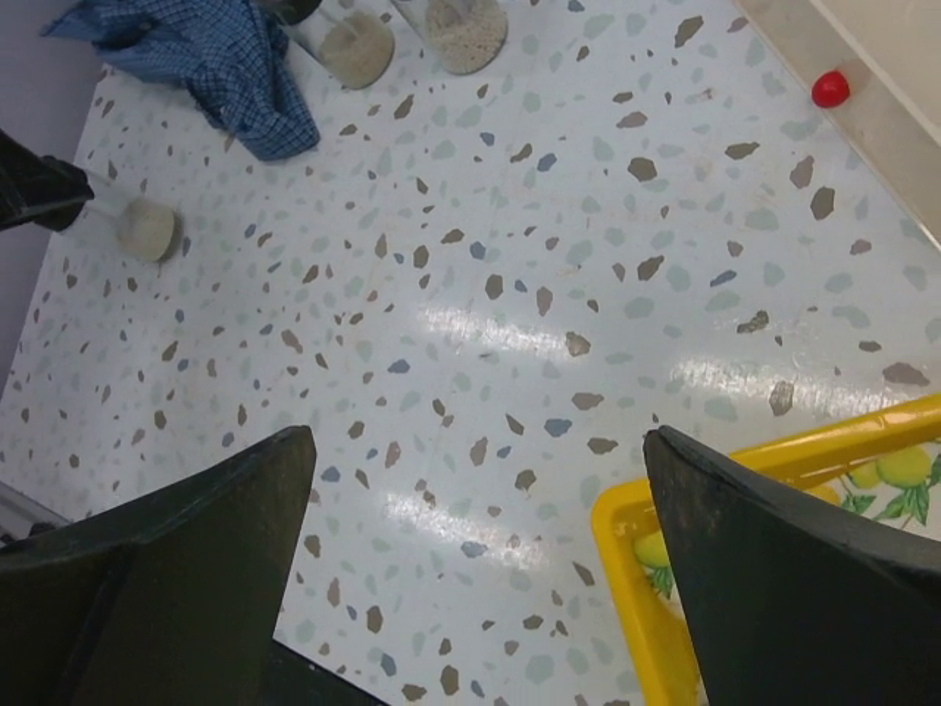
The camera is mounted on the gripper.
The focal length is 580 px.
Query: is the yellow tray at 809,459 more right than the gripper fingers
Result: yes
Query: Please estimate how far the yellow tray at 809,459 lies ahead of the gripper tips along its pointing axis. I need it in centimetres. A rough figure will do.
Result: 6 centimetres
